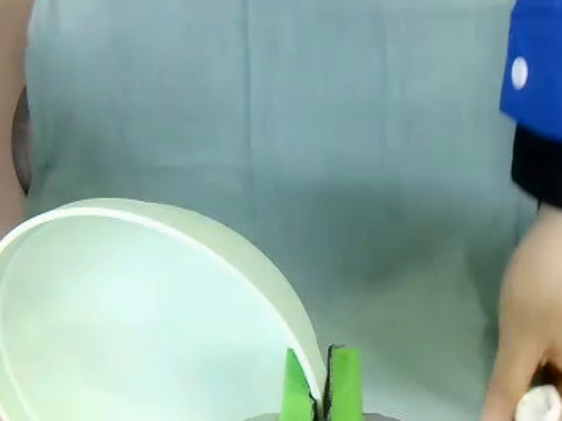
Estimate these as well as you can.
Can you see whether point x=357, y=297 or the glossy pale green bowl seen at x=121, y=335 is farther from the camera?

Looks like point x=357, y=297.

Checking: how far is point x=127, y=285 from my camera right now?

Roughly 15.8cm from the viewpoint.

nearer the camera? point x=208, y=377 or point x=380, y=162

Looks like point x=208, y=377.

